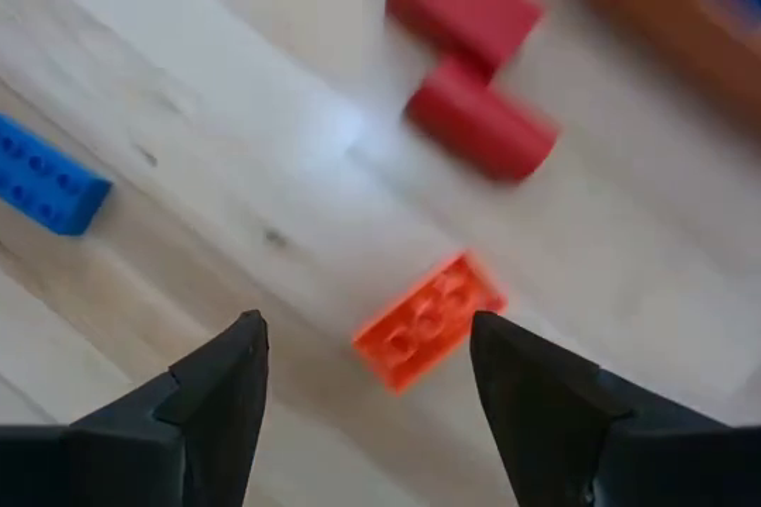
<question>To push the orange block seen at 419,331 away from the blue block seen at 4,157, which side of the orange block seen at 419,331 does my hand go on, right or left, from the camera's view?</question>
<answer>left</answer>
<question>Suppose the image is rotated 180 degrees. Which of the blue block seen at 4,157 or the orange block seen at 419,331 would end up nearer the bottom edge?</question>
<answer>the blue block</answer>
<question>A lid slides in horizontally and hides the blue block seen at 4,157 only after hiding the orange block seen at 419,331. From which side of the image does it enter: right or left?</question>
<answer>right</answer>
